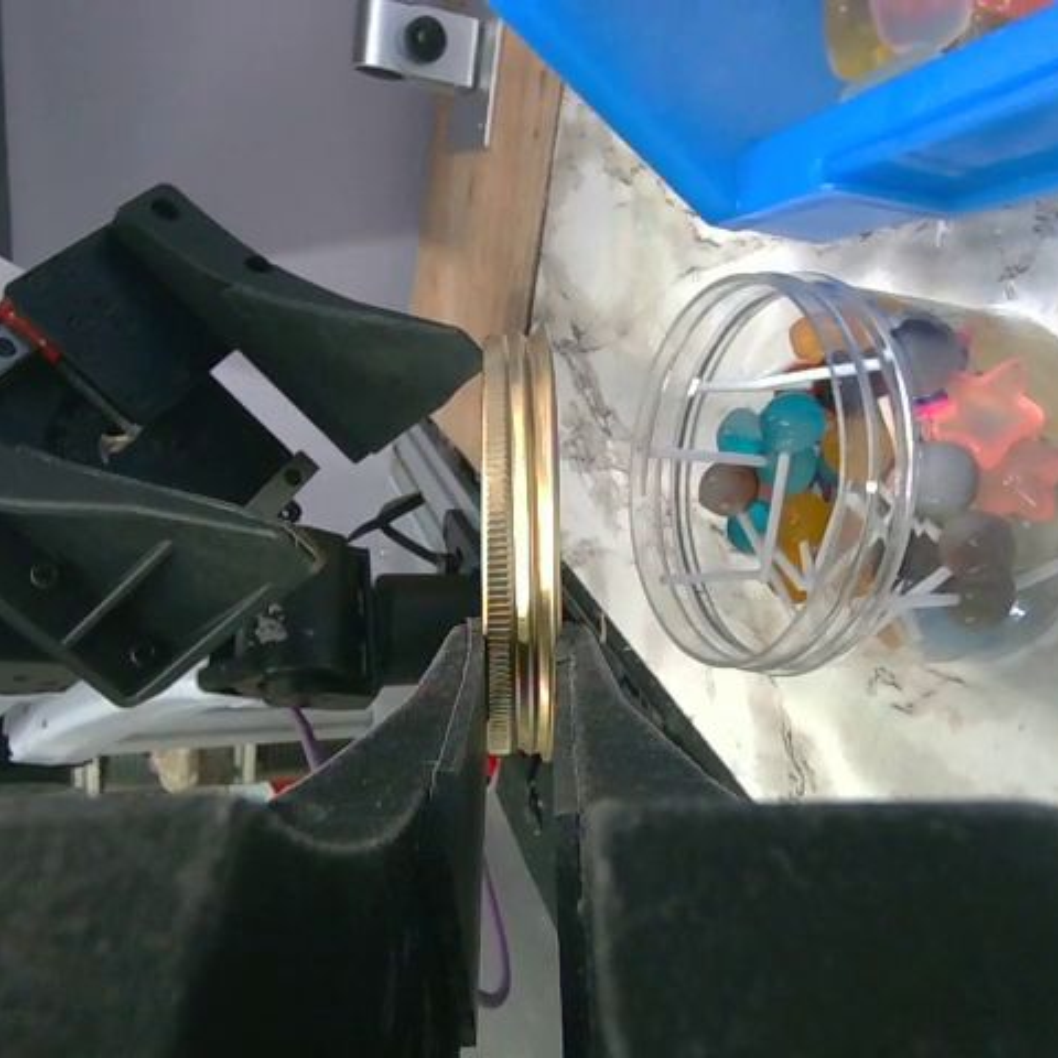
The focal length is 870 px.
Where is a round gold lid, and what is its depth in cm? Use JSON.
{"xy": [521, 552], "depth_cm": 13.2}
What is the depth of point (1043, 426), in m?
0.162
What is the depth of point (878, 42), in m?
0.176
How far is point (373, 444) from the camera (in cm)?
26.6
